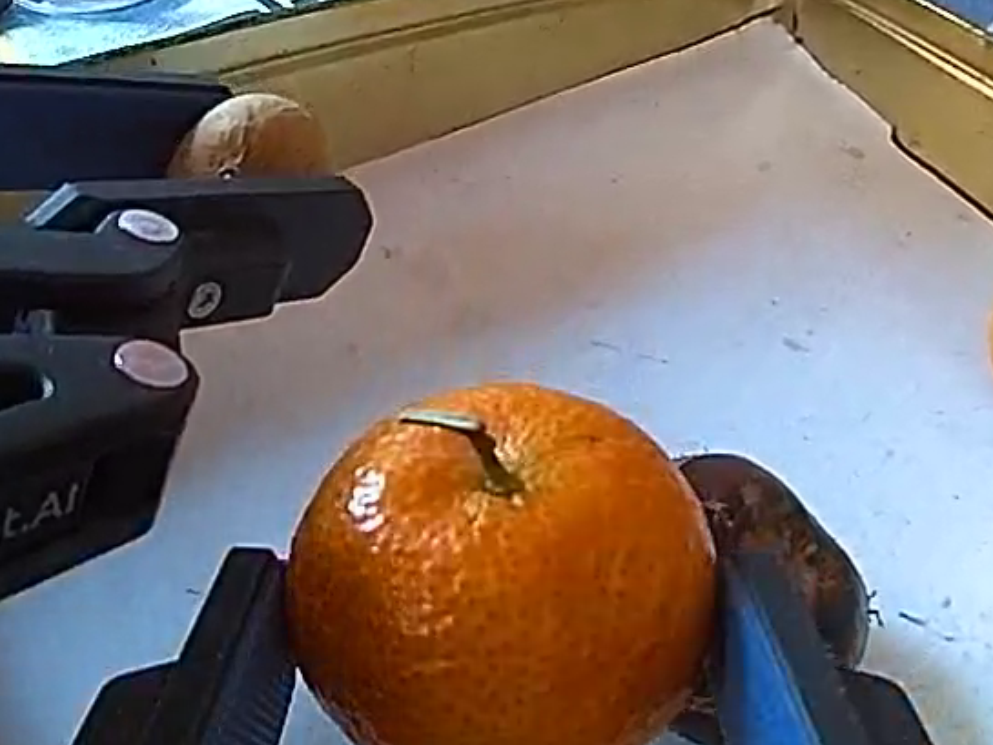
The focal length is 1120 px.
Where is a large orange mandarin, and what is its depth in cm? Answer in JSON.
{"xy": [496, 560], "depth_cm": 10.0}
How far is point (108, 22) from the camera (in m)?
0.312
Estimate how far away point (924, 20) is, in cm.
27.4
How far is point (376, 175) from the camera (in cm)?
24.9
